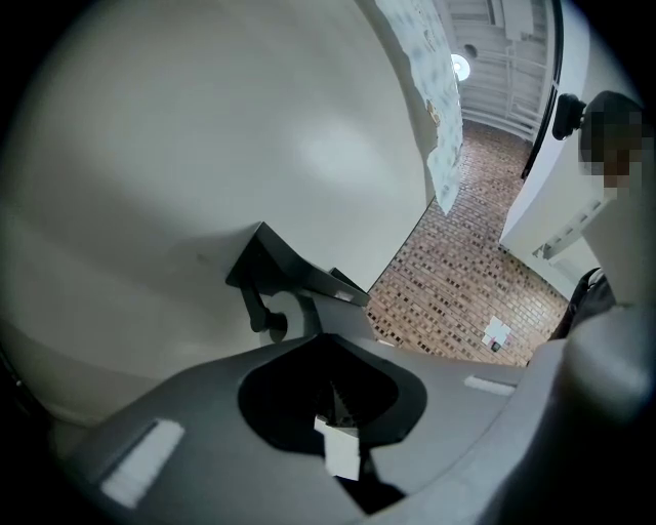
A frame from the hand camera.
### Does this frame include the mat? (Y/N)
N.

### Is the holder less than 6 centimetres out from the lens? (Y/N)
N.

